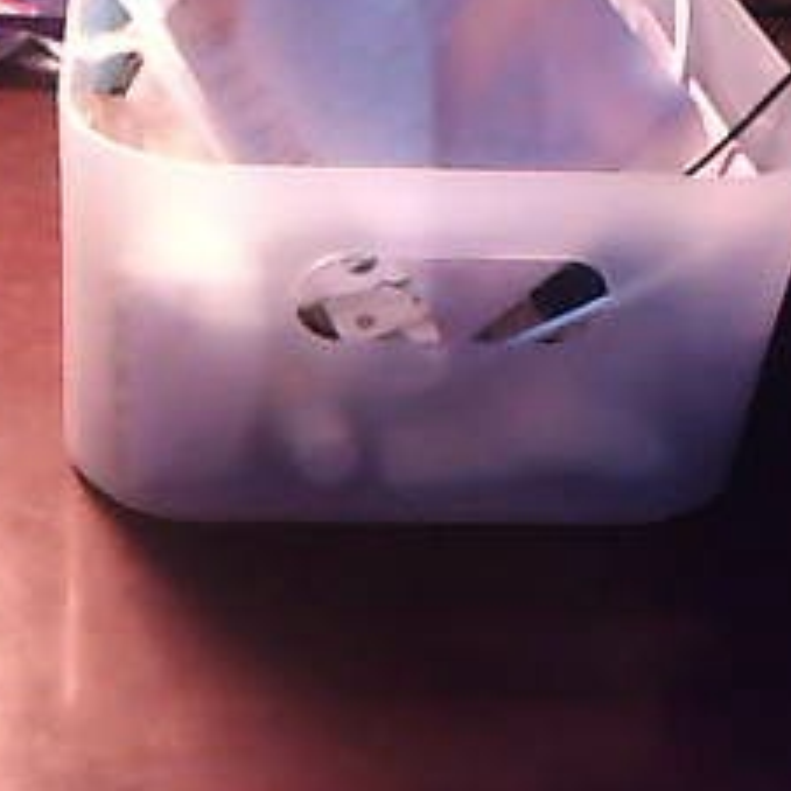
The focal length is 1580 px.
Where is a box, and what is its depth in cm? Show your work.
Position in the image: (215, 407)
Edges: (63, 206), (759, 363)
Size in pixels = √((759 − 63)² + (363 − 206)²) = 713 px
Physical size ≈ 14.3 cm
Distance from the camera = focal length × physical size / size in pixels = 1580 × 14.3 / 713 = 31.7 cm
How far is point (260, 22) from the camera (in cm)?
30.4
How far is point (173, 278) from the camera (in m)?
0.297
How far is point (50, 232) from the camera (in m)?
0.424
